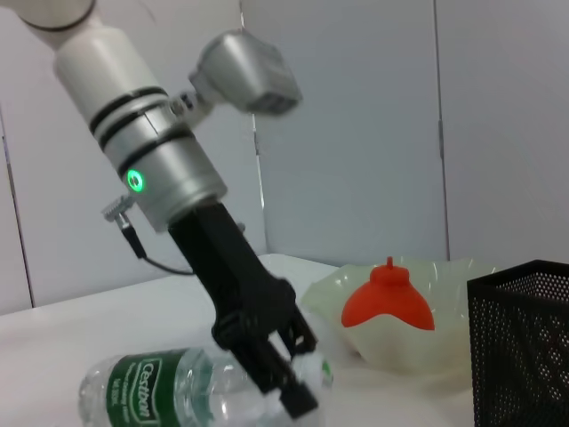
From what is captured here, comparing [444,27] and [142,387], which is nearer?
[142,387]

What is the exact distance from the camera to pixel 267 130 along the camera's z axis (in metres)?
0.953

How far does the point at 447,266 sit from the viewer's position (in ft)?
1.923

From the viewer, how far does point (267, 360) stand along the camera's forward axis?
1.045 ft

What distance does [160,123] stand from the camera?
337 mm

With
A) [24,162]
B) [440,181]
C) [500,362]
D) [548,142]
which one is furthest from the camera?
[24,162]

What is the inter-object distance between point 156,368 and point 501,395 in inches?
8.50

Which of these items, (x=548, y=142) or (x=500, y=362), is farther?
(x=548, y=142)

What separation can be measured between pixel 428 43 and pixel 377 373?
1.319ft

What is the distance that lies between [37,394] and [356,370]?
292mm

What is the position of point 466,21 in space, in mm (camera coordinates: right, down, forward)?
(197, -217, 611)

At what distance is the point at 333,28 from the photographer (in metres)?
0.781

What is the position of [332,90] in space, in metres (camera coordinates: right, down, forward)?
(0.062, -0.186, 0.804)

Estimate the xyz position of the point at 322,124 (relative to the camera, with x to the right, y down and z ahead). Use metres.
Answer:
(0.049, -0.139, 0.835)

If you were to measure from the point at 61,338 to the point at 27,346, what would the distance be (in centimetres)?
3.7

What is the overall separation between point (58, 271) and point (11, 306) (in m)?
0.079

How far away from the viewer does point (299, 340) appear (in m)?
0.365

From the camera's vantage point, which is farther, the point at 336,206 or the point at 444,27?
the point at 336,206

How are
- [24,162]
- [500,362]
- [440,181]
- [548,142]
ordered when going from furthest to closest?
1. [24,162]
2. [440,181]
3. [548,142]
4. [500,362]

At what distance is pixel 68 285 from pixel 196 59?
419mm

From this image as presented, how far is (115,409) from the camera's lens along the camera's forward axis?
1.174 ft

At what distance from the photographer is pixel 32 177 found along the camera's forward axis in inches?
31.33

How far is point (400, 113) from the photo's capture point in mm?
707
